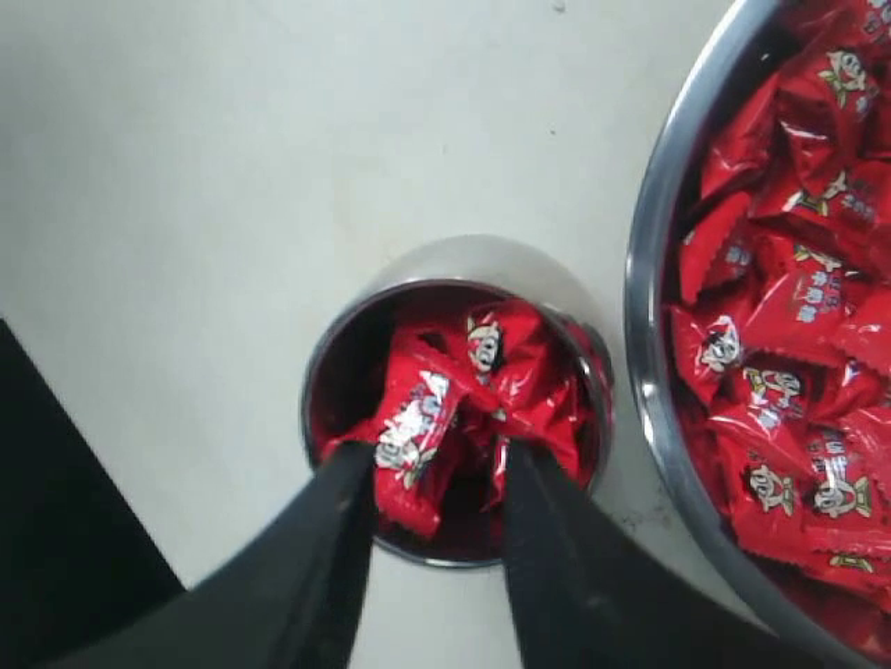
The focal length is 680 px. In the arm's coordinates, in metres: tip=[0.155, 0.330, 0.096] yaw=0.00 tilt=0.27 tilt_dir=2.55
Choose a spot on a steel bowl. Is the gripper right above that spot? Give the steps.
Steel bowl: pixel (746, 48)
Spot straight below the gripper: (475, 413)
Gap right in the picture ≈ 0.055 m
Gap up in the picture ≈ 0.083 m
Picture right, in the arm's axes = (cos(yaw), sin(yaw)) = (cos(0.00), sin(0.00)) = (1.000, 0.000)
Picture up, in the arm's axes = (-sin(yaw), cos(yaw)) = (0.000, 1.000)
Move = gap right * picture right + gap up * picture up = 0.055 * (1.000, 0.000) + 0.083 * (0.000, 1.000) = (0.055, 0.083) m
New position = tip + move = (0.155, 0.330) + (0.055, 0.083) = (0.210, 0.413) m
Distance to move = sqrt(0.055^2 + 0.083^2) = 0.100 m
Lined up (within 0.02 m)? 0.100 >= 0.02, so no
